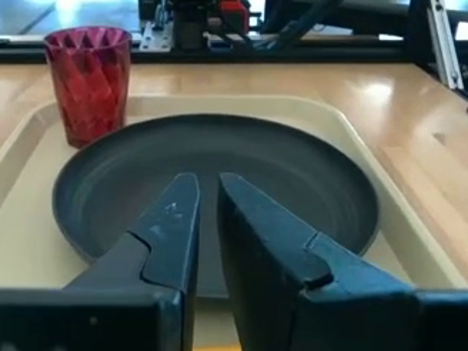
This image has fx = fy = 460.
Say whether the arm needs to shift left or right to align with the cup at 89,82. The answer is left.
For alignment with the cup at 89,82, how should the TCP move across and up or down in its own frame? Move the gripper 8.7 cm left and 6.4 cm down.
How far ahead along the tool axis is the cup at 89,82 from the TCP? 34.5 cm forward.
